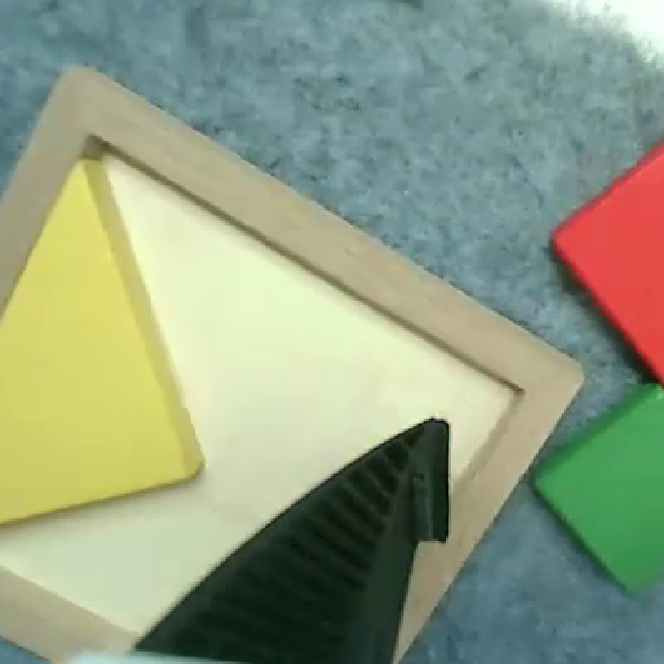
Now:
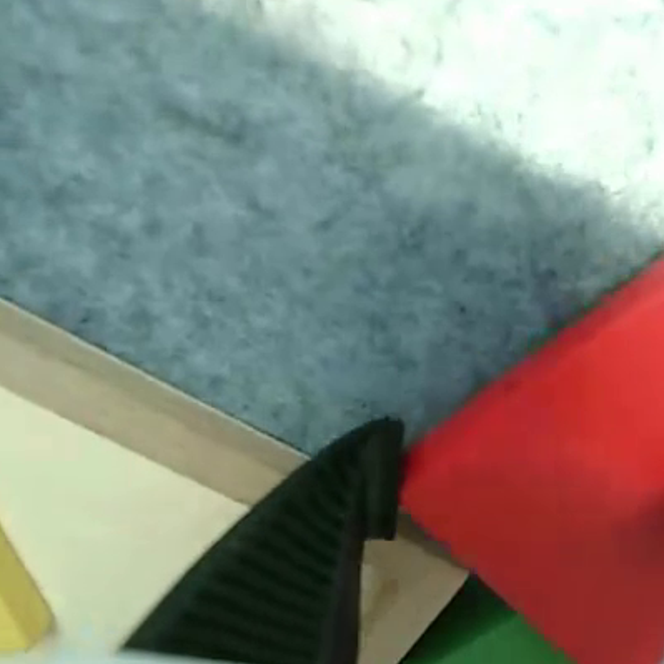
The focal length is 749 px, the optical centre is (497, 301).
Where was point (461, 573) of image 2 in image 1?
[579, 376]
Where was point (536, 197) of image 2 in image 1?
[639, 49]
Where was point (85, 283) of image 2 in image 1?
[282, 131]
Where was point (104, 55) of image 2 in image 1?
out of view
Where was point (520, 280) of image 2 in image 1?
[626, 120]
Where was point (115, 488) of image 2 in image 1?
[287, 313]
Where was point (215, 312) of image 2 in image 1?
[383, 154]
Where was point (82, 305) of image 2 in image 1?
[275, 150]
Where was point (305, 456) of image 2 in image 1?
[447, 283]
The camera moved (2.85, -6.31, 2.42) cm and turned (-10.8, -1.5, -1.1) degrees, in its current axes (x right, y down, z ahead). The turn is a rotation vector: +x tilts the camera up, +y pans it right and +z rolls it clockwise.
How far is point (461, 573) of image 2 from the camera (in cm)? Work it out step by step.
In image 1: (579, 376)
Lens distortion: small
With the camera's turn undone = (579, 376) rotated by (10.8, 1.5, 1.1) degrees = (599, 236)
Parallax in y = 236 - 573 = -337 px
Pixels from centre = 236 - 301 = -65 px
Depth = (focal length × move down - pixels from centre × move ahead) / parallax = (749 × (-6.31) - (-65) × 2.42) / (-337) = (-4726.19 - (-157.3)) / (-337) = -4568.89 / (-337) = 13.6 cm
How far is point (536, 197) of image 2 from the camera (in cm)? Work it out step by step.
In image 1: (639, 49)
Lens distortion: small
With the camera's turn undone = (639, 49) rotated by (10.8, 1.5, 1.1) degrees = (680, -120)
Parallax in y = -120 - 197 = -317 px
Pixels from centre = -120 - 301 = -421 px
Depth = (focal length × move down - pixels from centre × move ahead) / parallax = (749 × (-6.31) - (-421) × 2.42) / (-317) = (-4726.19 - (-1018.82)) / (-317) = -3707.37 / (-317) = 11.7 cm
